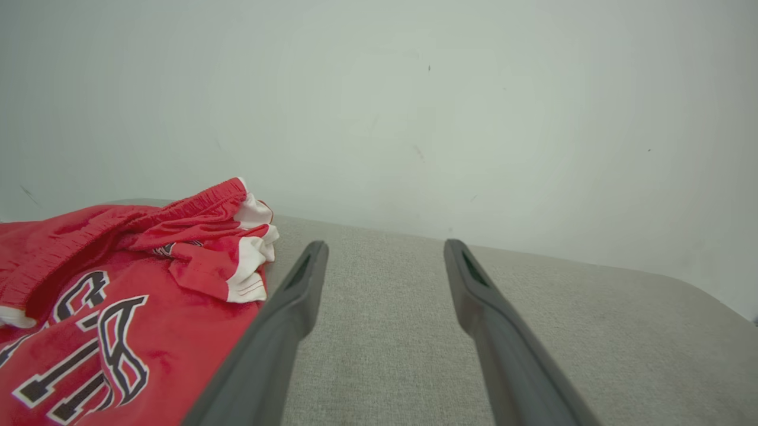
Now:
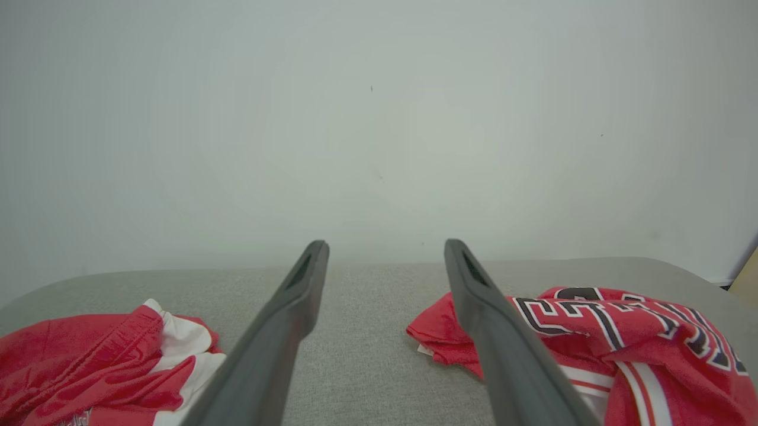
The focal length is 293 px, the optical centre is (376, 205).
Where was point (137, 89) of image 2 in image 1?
[218, 34]
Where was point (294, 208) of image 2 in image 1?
[337, 171]
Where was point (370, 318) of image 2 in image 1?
[403, 272]
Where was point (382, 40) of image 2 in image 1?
[450, 21]
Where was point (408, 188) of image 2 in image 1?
[447, 170]
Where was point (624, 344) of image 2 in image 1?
moved
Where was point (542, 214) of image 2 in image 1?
[574, 220]
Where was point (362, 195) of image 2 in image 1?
[403, 170]
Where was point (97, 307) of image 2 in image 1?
hidden
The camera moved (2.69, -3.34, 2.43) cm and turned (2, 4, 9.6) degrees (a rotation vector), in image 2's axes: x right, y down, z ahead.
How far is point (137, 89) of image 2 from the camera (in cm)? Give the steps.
Same point in image 1: (218, 34)
Lens distortion: too large to triangulate
Depth ≈ 38.7 cm
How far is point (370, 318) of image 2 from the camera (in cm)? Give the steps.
Same point in image 1: (403, 272)
Lens distortion: small
Corrected for the turn = (403, 272) rotated by (-2, -4, -9.6) degrees = (394, 279)
Shift in y = 279 − 318 = -39 px
Pixels from centre = 279 − 205 = 74 px
Depth = (focal length × move down − pixels from centre × move ahead) / shift = (293 × (-3.34) − 74 × 2.43) / (-39) = (-978.62 − 179.82) / (-39) = -1158.44 / (-39) = 29.7 cm
